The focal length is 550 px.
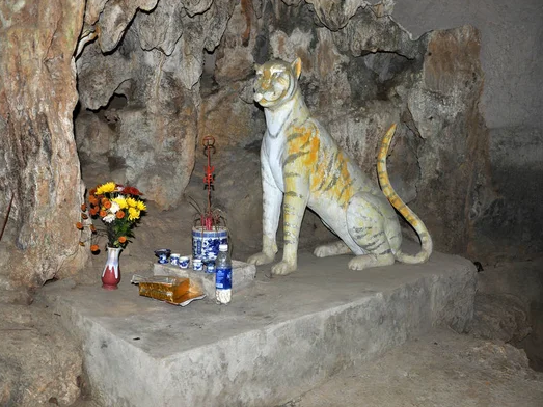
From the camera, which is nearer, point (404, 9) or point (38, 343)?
point (38, 343)

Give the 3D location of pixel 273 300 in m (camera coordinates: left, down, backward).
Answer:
(-0.02, 0.75, -4.28)

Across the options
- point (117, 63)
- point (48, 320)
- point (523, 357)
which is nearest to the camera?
point (48, 320)

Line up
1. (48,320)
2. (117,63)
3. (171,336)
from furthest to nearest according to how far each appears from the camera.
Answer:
(117,63) → (48,320) → (171,336)

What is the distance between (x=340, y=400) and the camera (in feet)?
12.9

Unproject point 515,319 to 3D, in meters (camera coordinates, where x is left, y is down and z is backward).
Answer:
(-2.81, 1.33, -6.37)

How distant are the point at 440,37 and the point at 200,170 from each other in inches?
126

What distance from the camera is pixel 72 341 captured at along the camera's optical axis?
395 centimetres

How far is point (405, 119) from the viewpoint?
6574 millimetres

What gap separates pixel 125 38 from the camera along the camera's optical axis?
6023mm

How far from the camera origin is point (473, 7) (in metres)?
6.21

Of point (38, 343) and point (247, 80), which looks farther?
point (247, 80)

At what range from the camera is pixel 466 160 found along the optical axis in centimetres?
650

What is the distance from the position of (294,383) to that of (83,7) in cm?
327

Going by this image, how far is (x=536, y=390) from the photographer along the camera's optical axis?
424 cm

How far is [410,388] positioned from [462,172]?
3.21 m

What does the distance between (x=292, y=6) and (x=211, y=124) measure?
1710 mm

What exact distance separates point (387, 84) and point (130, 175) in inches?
128

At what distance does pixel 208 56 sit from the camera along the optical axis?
6907mm

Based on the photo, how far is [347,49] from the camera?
6522 mm

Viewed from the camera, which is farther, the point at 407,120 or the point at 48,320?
the point at 407,120

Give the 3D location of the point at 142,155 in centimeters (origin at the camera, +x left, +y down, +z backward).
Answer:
(145, -54, -618)

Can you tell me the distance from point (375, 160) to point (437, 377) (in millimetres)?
2971
